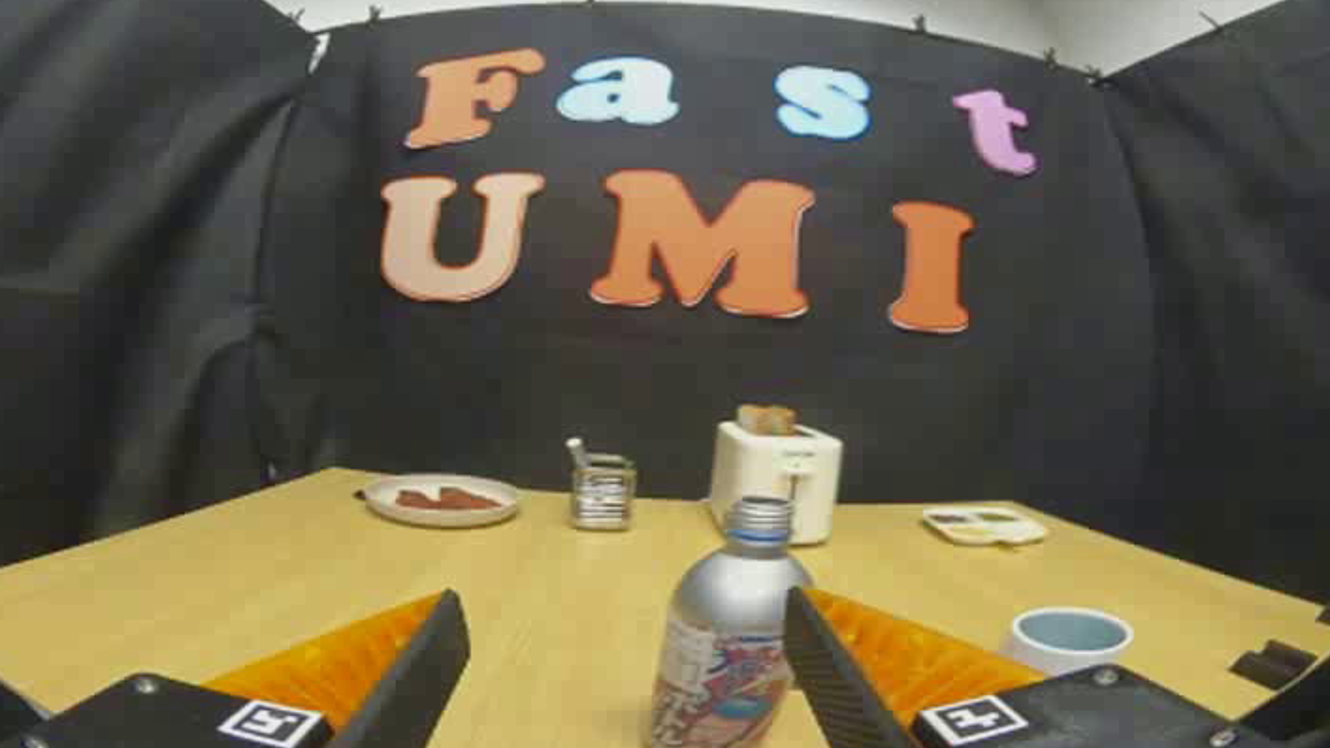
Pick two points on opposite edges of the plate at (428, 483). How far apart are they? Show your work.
Physical span ≈ 20.5 cm
Opposite edges: (364, 500), (519, 500)
Apparent span = 519 - 364 = 155 px
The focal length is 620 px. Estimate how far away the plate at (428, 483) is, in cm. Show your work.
Distance from the camera = focal length × physical span / apparent span = 620 × 20.5 / 155 = 82.0 cm
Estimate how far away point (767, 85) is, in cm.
86.2
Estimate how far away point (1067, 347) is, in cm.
79.8
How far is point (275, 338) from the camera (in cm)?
97.4
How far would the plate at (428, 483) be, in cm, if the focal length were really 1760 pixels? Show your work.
Distance from the camera = focal length × physical span / apparent span = 1760 × 20.5 / 155 = 232.8 cm
